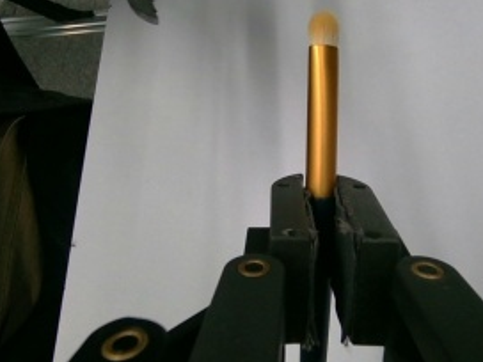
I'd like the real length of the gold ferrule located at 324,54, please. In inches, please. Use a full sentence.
Along its longest axis, the gold ferrule located at 324,54 measures 1.5 in.
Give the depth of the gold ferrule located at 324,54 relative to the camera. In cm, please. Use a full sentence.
The distance from the camera to the gold ferrule located at 324,54 is 9.3 cm.
